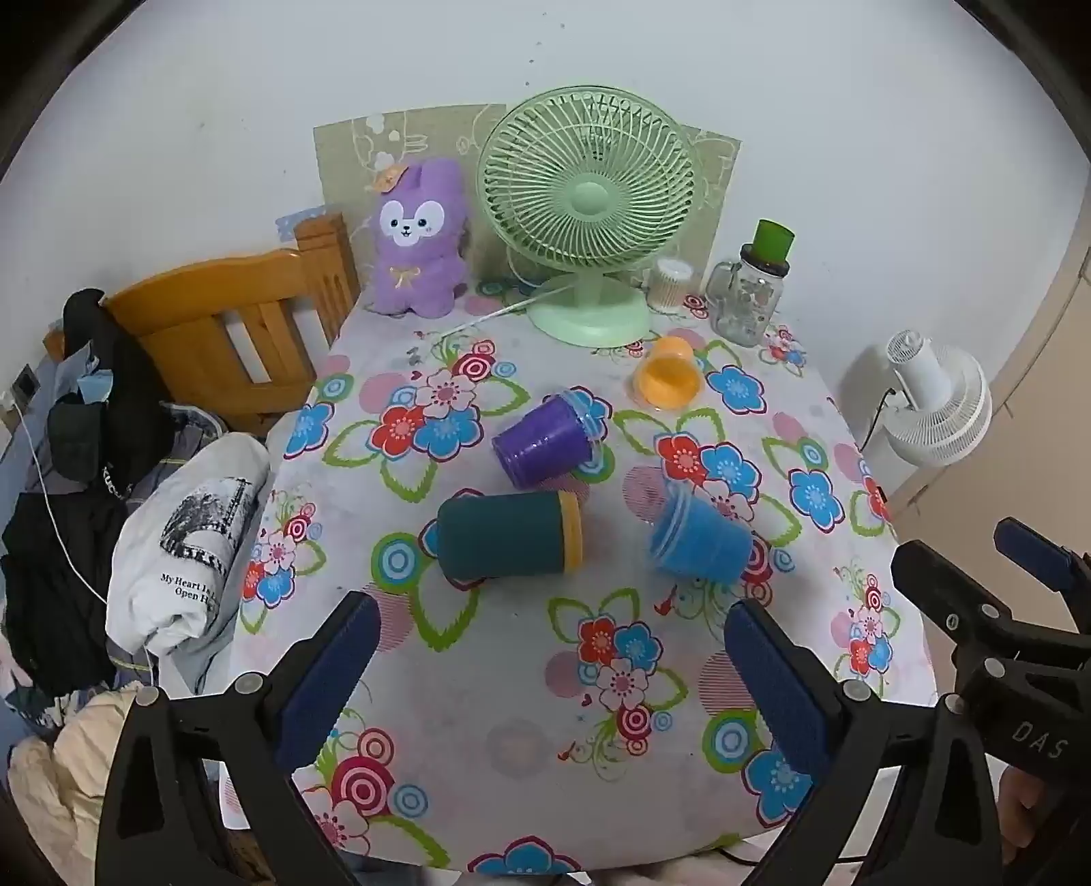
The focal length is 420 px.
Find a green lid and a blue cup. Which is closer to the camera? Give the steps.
Green lid: at (773, 242), depth ≈ 42.8 cm
Blue cup: at (698, 538), depth ≈ 30.3 cm
Comparison: 30.3 < 42.8
Answer: blue cup
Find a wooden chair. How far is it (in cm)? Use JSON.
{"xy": [226, 327], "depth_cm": 59.1}
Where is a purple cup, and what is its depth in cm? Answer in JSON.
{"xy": [545, 447], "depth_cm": 35.6}
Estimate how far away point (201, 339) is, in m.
0.570
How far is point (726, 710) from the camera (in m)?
0.280
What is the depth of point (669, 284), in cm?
54.2
